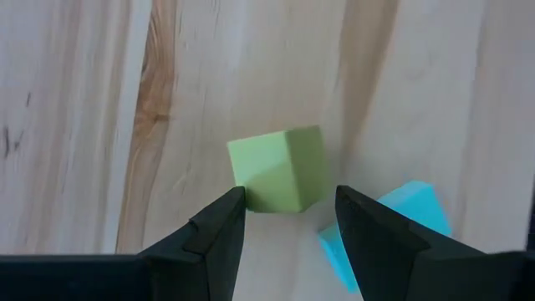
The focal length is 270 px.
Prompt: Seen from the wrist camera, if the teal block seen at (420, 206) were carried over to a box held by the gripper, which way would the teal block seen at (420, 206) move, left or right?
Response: left

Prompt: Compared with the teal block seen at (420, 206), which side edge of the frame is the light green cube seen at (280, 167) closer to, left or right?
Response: left

